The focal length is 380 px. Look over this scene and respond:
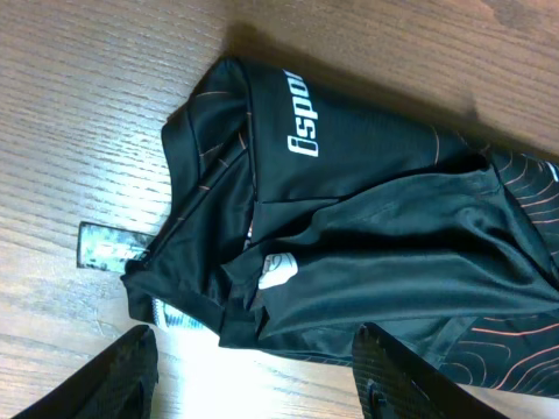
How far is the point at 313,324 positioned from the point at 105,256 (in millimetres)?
126

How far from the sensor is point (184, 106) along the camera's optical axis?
0.181 m

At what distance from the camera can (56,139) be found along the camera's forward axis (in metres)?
0.183

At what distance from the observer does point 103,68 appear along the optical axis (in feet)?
0.564

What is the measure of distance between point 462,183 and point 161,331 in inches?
7.88

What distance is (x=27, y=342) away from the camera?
0.235 meters

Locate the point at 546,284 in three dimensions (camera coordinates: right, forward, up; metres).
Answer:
(0.158, 0.232, -0.044)

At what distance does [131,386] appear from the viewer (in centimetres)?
7.5

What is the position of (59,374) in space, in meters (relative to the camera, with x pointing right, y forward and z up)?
(-0.152, 0.250, -0.114)

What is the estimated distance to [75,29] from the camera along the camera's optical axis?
16.3 centimetres

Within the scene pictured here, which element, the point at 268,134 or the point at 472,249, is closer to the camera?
the point at 268,134

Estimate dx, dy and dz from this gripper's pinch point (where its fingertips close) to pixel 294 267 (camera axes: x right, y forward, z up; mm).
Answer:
(14, 104, 4)

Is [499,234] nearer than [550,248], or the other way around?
[499,234]

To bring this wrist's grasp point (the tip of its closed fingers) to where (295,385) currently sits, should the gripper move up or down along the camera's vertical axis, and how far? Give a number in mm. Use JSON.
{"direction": "down", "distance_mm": 98}

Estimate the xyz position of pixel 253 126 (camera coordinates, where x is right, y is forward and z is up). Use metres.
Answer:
(-0.012, 0.165, 0.036)

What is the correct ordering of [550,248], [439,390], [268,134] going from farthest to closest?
1. [550,248]
2. [268,134]
3. [439,390]

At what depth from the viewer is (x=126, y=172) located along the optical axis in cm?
19.5

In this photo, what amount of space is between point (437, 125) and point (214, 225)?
12.5 cm

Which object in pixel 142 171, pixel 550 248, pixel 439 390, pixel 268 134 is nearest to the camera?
pixel 439 390

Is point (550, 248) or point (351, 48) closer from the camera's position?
point (351, 48)

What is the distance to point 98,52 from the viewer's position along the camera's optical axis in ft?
0.554

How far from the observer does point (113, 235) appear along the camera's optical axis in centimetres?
21.0

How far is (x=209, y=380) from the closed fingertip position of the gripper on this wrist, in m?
0.201

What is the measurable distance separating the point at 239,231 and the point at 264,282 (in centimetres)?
3.1

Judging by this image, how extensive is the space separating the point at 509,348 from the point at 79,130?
12.51 inches

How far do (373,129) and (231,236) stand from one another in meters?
0.092

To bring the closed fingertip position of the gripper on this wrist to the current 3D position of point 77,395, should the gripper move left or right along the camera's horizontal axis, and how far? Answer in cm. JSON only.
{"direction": "left", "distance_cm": 2.5}
